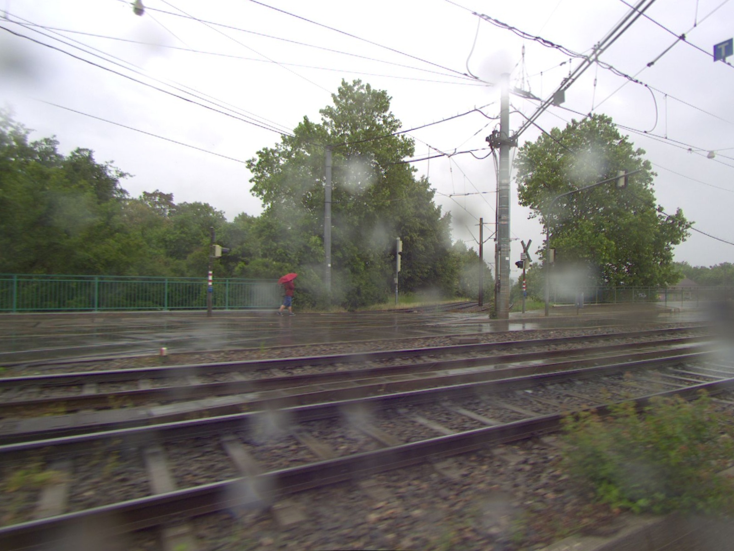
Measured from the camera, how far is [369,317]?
91.7 ft

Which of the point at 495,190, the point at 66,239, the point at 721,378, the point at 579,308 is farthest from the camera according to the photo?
the point at 579,308

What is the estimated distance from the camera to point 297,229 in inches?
947

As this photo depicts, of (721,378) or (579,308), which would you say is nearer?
(721,378)

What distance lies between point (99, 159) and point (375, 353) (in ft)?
128

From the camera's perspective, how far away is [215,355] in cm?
814

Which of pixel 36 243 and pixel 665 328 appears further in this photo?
pixel 36 243

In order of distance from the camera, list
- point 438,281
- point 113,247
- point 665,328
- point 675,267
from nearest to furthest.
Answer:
point 665,328, point 113,247, point 675,267, point 438,281

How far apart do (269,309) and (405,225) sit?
775 inches

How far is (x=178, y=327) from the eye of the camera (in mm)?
19892

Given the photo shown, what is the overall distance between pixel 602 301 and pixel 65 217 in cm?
3284

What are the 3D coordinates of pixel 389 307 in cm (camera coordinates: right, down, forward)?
(143, 193, 2858)

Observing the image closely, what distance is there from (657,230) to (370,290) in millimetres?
23592

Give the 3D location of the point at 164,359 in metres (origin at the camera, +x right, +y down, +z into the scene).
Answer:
(-3.46, 1.37, 7.68)

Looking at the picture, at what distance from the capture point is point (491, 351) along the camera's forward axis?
1002 centimetres

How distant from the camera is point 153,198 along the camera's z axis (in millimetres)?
64516

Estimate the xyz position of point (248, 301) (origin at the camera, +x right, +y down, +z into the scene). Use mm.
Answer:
(-5420, 1140, 20609)

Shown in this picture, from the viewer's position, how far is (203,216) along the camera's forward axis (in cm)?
5731

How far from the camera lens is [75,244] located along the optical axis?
1825 centimetres

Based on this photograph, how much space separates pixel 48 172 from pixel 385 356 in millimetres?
15997

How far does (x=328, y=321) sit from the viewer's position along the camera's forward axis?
23732mm

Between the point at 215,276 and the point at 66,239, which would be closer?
the point at 66,239

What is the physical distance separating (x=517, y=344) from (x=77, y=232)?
59.4ft
